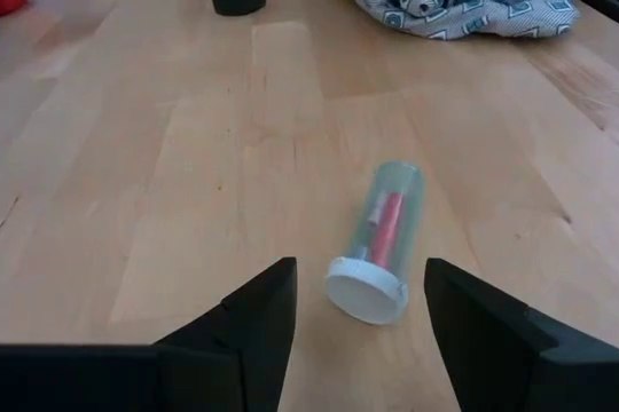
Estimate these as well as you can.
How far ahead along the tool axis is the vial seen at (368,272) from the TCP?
About 0.6 cm
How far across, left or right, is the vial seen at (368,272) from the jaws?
Right 0.4 cm
